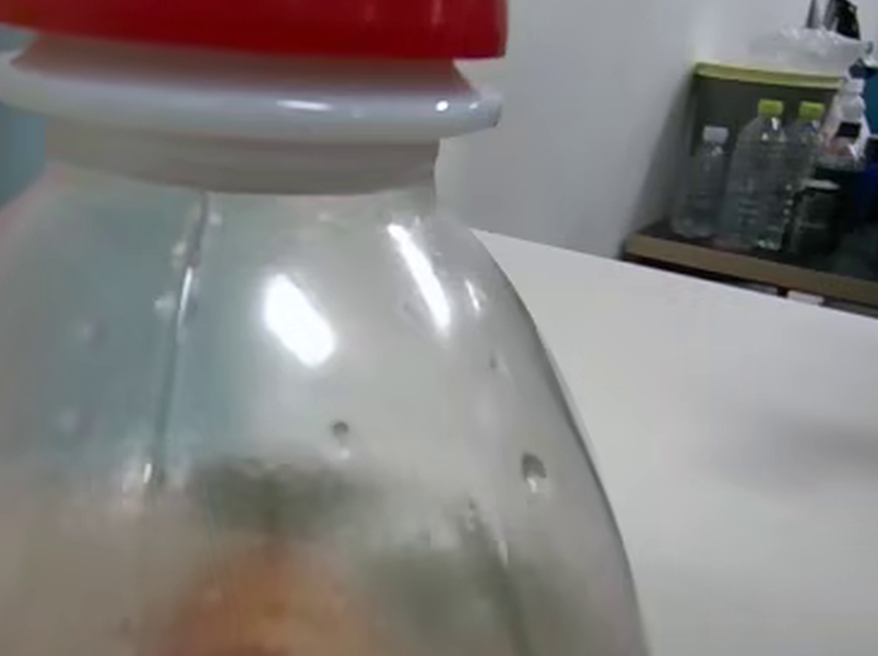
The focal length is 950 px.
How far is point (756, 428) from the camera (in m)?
0.485
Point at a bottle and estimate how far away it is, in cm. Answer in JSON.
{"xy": [698, 210], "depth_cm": 140.2}
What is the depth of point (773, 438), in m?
0.477
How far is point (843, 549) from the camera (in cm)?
38.0
